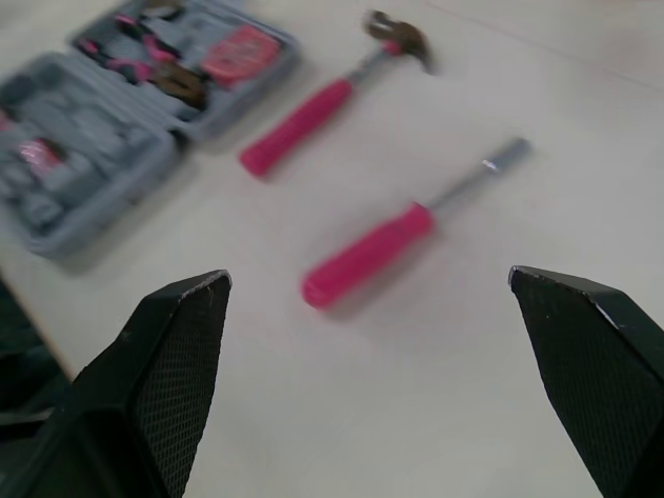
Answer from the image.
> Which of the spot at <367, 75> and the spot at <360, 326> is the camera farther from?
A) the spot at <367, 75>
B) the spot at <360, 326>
A
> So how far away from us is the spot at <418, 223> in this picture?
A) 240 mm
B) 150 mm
A
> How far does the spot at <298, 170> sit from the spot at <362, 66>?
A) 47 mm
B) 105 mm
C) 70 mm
B
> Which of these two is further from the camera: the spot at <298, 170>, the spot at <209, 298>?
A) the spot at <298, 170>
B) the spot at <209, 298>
A
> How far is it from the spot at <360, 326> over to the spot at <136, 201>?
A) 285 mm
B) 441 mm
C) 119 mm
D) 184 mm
D
